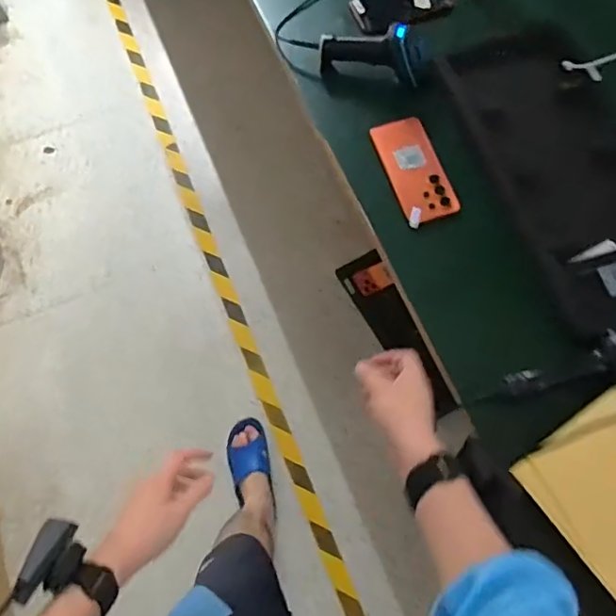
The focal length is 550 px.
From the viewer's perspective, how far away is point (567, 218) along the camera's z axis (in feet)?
2.428

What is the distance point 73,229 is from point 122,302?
0.280 m

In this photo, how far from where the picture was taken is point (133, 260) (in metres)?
1.541

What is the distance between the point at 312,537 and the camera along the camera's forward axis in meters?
1.290

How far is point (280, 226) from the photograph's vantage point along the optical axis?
1.688 m

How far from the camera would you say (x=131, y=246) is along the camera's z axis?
5.103 ft

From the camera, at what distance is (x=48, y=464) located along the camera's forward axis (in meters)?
1.389

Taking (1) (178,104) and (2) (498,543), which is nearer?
(2) (498,543)

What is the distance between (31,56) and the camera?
180.0 cm

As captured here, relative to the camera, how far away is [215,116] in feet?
5.751

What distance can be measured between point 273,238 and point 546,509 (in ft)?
4.090

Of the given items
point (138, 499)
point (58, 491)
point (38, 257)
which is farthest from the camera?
point (38, 257)

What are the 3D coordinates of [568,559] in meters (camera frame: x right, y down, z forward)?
(0.271, 0.261, 0.570)

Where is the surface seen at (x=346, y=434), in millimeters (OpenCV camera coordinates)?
(108, 359, 1554)

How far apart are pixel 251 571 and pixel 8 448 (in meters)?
0.875

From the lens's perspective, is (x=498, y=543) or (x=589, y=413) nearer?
(x=498, y=543)

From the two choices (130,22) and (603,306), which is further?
(130,22)

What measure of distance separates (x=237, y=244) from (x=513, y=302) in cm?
94.3

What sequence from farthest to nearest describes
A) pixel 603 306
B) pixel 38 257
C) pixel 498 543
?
pixel 38 257 > pixel 603 306 > pixel 498 543

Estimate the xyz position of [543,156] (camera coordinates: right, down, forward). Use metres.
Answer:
(0.321, -0.206, 0.749)

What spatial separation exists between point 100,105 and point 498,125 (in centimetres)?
142.5

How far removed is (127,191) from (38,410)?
66.5 cm

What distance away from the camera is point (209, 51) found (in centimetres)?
174.2
